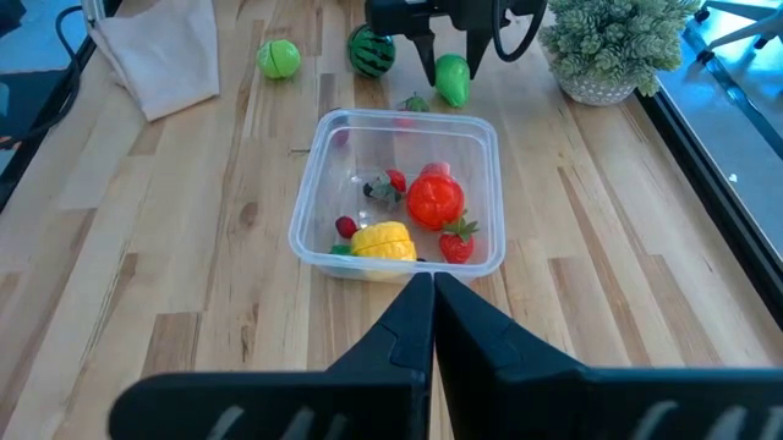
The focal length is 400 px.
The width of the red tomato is 54 millimetres.
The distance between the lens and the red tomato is 364 millimetres.
